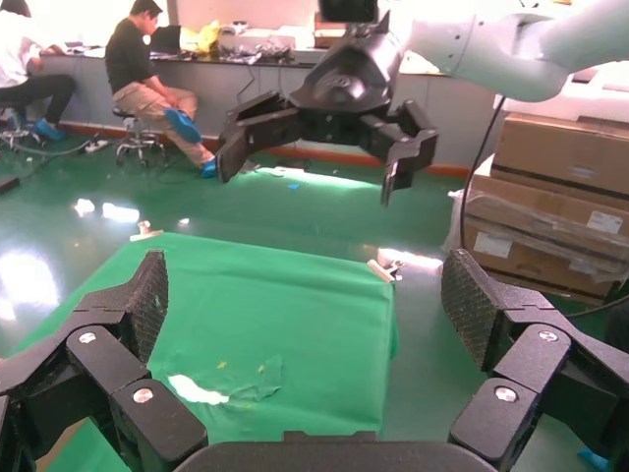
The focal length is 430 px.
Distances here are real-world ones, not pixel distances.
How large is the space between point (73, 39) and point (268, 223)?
2.419 meters

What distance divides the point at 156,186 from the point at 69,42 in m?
1.629

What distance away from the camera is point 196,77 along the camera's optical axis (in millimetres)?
3062

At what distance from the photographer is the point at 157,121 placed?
278.5 centimetres

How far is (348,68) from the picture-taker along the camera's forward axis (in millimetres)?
350

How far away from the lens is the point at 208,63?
293.8cm

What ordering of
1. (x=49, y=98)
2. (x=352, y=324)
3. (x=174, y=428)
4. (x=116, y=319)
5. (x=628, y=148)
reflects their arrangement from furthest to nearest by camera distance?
1. (x=49, y=98)
2. (x=628, y=148)
3. (x=352, y=324)
4. (x=116, y=319)
5. (x=174, y=428)

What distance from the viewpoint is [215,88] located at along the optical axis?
3.066 meters

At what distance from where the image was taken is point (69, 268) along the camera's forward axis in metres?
1.915

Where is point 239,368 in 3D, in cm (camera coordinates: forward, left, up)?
(64.4, 11.6, -20.2)

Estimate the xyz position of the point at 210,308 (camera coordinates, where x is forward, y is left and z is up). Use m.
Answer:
(0.752, 0.186, -0.129)

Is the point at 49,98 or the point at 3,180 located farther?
the point at 49,98

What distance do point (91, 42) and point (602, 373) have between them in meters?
3.971

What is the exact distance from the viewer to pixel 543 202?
171.8cm

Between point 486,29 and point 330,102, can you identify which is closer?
point 330,102

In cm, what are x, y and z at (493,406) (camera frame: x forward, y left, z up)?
(8.3, -3.4, -3.2)

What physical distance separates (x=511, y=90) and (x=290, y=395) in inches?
19.89

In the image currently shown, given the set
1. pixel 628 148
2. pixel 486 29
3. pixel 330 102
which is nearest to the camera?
pixel 330 102

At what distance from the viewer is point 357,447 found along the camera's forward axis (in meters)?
0.071

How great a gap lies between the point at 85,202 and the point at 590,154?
8.282 feet

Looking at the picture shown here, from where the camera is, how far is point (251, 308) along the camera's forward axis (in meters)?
0.760

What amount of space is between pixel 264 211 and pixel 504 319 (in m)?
2.389
